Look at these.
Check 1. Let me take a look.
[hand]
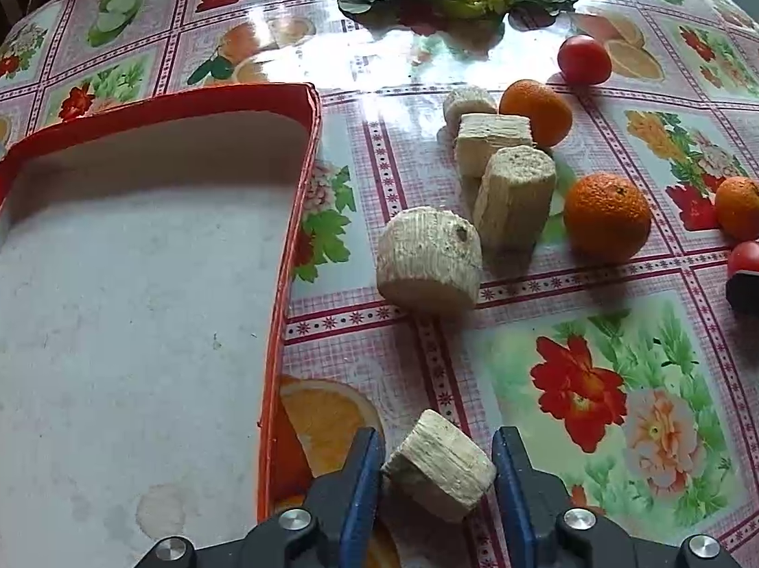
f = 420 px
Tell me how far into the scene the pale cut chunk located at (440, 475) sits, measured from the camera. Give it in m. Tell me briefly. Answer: Looks like 0.105m.
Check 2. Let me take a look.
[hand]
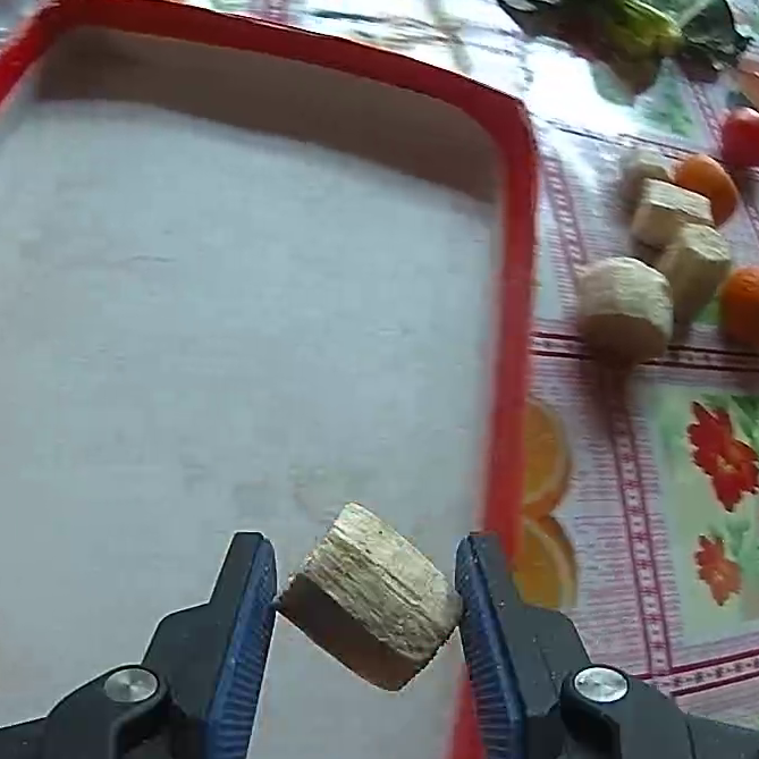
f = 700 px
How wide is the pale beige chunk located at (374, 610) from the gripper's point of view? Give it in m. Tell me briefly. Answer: roughly 0.026m
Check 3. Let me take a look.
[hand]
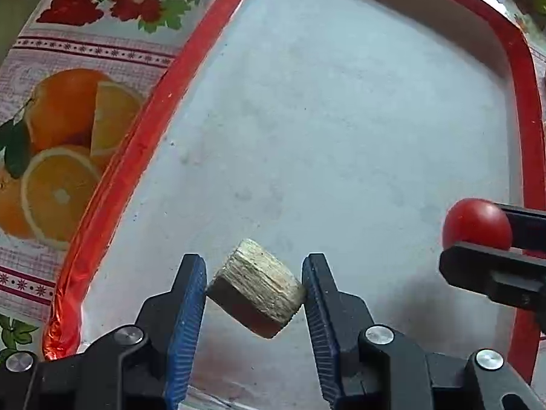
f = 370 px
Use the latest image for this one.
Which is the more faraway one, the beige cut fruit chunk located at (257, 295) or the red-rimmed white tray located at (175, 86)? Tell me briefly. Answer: The red-rimmed white tray.
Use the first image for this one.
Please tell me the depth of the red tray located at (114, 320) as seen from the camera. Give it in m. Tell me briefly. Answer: Approximately 0.133m.
